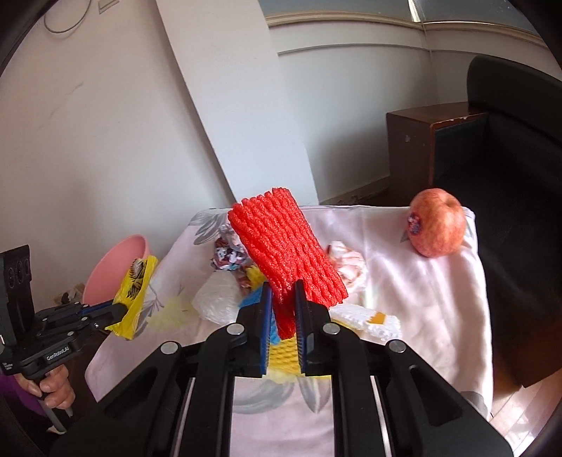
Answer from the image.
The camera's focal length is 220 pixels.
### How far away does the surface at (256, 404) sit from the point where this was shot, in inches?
6.3 in from the camera.

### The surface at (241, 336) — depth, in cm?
The camera is 7.3 cm from the surface at (241, 336).

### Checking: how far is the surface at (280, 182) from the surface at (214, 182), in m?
That's roughly 0.248 m.

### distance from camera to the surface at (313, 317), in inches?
3.5 in from the camera.

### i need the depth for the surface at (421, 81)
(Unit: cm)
That's 81.2 cm.

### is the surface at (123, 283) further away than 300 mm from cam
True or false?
false

